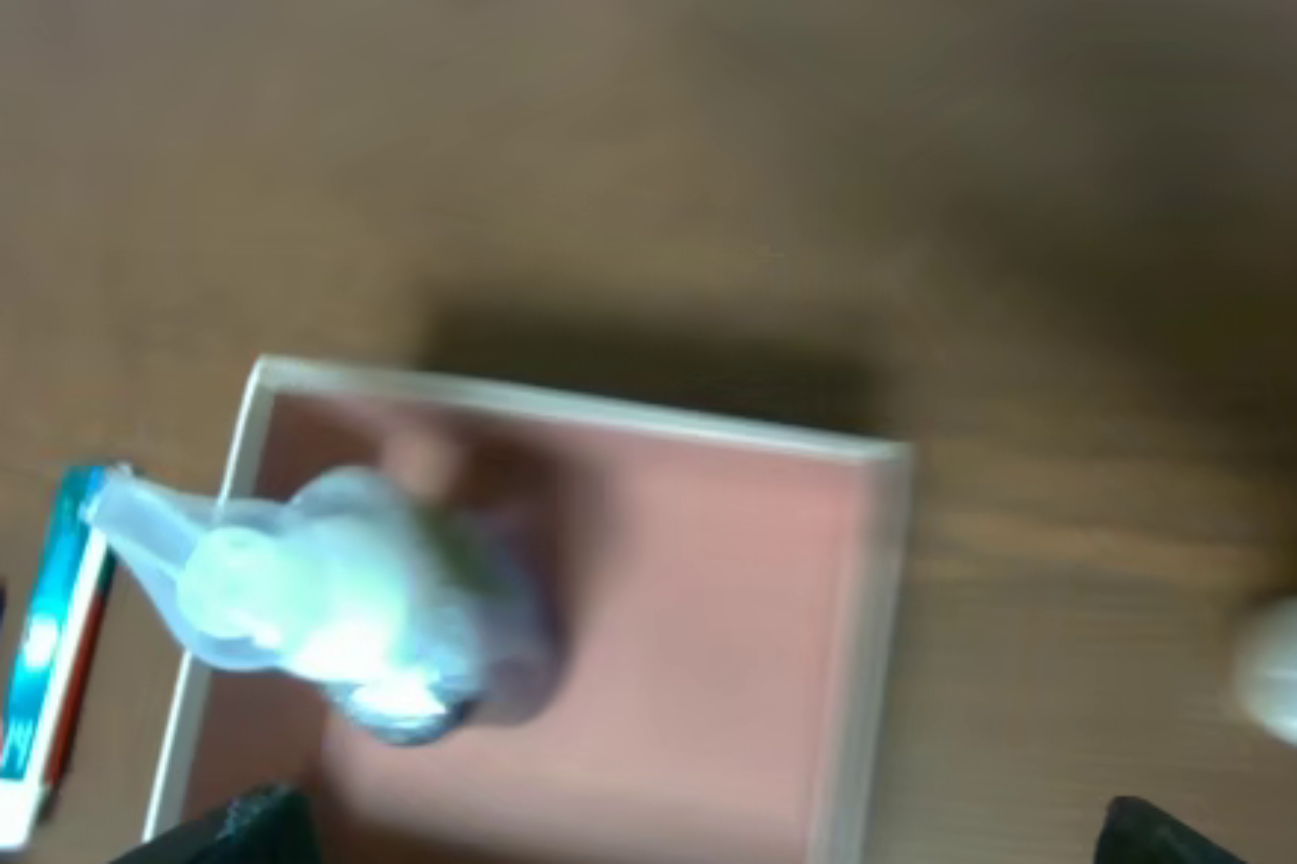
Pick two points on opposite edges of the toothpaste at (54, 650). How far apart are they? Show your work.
Real span ≈ 14.8 cm
Edge pixels: (4, 851), (101, 468)
Span in the image = √((101 − 4)² + (851 − 468)²) = 395 px
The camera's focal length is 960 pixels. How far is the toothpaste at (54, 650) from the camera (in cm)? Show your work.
Depth = focal length × real span ÷ span in the image = 960 × 14.8 ÷ 395 = 36.0 cm
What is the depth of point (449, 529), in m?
0.29
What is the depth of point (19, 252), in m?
0.41
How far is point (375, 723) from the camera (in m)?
0.26
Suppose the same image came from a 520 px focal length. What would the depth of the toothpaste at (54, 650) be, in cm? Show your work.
Depth = focal length × real span ÷ span in the image = 520 × 14.8 ÷ 395 = 19.5 cm
